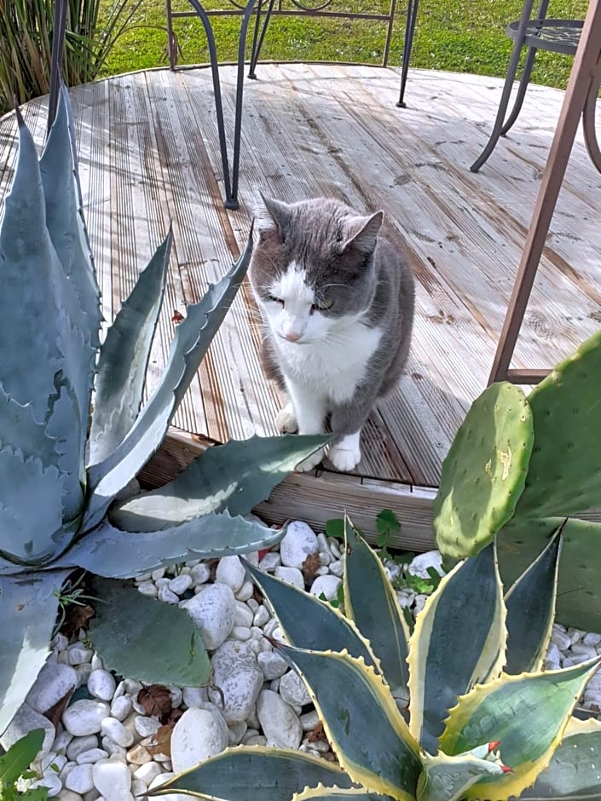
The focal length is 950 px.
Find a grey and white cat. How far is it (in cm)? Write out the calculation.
Location: (329, 316)
Opposite edges: (316, 198), (347, 469)
Size in the image = sqrt((347 - 316)**2 + (469 - 198)**2) = 273 px
True size ~ 31.9 cm
Distance from the camera = focal length * true size / size in the image = 950 * 31.9 / 273 = 111.0 cm
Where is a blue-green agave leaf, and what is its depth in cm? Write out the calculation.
Location: (165, 392)
Opposite edges: (86, 527), (250, 236)
Size in the image = sqrt((250 - 86)**2 + (527 - 236)**2) = 334 px
True size ~ 34.5 cm
Distance from the camera = focal length * true size / size in the image = 950 * 34.5 / 334 = 98.1 cm
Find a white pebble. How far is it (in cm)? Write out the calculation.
Location: (213, 613)
Opposite edges: (213, 584), (213, 649)
Size in the image = 649 - 584 = 65 px
True size ~ 7.0 cm
Distance from the camera = focal length * true size / size in the image = 950 * 7.0 / 65 = 102.3 cm
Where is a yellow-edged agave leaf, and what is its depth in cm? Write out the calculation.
Location: (456, 642)
Opposite edges: (420, 743), (492, 544)
Size in the image = sqrt((492 - 420)**2 + (743 - 544)**2) = 212 px
True size ~ 18.8 cm
Distance from the camera = focal length * true size / size in the image = 950 * 18.8 / 212 = 84.2 cm
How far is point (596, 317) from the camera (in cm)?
148.3
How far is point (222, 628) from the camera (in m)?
1.010
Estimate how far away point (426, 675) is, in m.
0.845
